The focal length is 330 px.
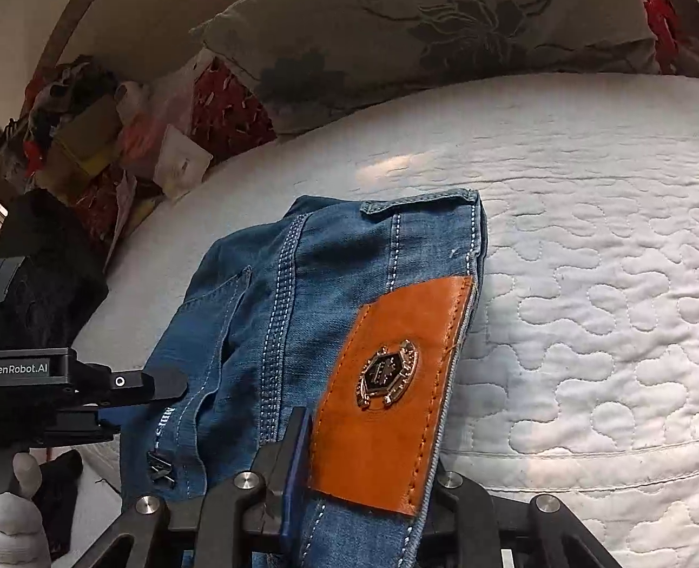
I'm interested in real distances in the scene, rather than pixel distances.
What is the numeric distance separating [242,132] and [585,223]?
67.5 centimetres

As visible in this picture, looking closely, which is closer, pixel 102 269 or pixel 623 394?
pixel 623 394

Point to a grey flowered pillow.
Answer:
(417, 29)

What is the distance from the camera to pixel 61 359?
109mm

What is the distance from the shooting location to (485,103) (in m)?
0.31

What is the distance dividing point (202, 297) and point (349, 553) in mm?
181

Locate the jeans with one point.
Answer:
(314,294)

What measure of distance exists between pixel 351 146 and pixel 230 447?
1.096 feet

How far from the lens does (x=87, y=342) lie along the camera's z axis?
44.8 cm

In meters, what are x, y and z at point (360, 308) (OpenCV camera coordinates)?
(0.004, 0.010, 0.133)

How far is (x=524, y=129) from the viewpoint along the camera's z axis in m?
0.25

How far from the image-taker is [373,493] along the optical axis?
0.07 meters

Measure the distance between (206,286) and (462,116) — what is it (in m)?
0.30

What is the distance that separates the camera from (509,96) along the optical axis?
11.97 inches

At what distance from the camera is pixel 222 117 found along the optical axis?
619 mm

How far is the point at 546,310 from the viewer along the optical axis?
0.15 meters

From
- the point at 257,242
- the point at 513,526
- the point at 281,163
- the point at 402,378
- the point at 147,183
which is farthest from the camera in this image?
the point at 147,183

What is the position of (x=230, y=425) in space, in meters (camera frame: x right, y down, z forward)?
(-0.051, 0.059, 0.127)

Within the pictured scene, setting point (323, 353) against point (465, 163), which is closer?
point (323, 353)

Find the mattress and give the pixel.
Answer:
(633,283)
